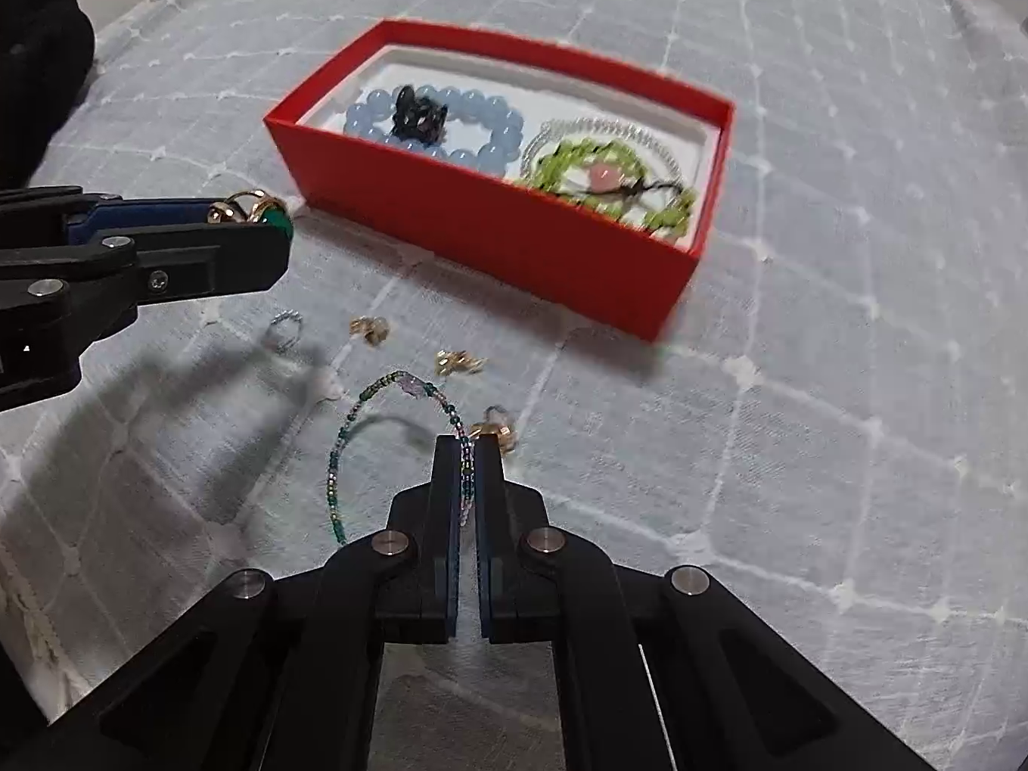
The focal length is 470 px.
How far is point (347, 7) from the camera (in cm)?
35.7
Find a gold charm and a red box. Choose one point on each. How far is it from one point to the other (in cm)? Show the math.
Gold charm: pixel (451, 363), depth: about 17.1 cm
Red box: pixel (560, 251), depth: about 15.3 cm
Gap across the image: about 5.4 cm
Depth gap = 17.1 - 15.3 = 1.8 cm
Distance = sqrt(gap across the image^2 + depth gap^2) = sqrt(5.4^2 + 1.8^2) = 5.7 cm
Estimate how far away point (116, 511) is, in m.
0.140
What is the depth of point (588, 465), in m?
0.147
